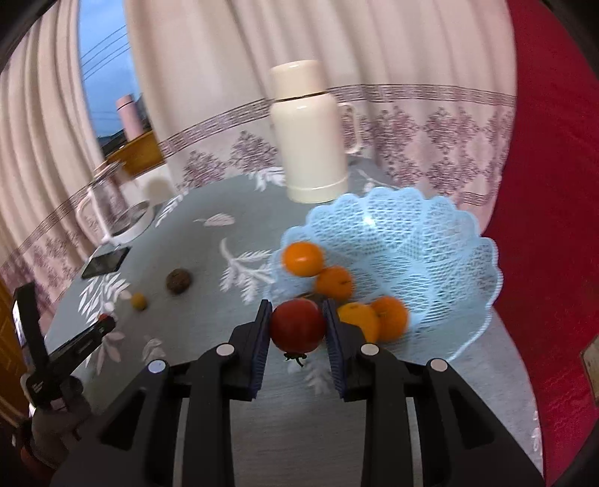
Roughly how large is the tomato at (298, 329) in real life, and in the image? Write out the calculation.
Physical size: about 2.9 cm
Edges: (273, 310), (319, 345)
Size in pixels = sqrt((319 - 273)^2 + (345 - 310)^2) = 58 px
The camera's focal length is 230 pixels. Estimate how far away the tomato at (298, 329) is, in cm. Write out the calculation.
Distance = focal length * physical size / size in pixels = 230 * 2.9 / 58 = 11.5 cm
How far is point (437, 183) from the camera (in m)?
0.644
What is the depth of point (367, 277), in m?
0.244
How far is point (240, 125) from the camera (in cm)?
53.8
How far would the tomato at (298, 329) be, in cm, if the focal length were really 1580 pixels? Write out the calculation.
Distance = focal length * physical size / size in pixels = 1580 * 2.9 / 58 = 79.0 cm
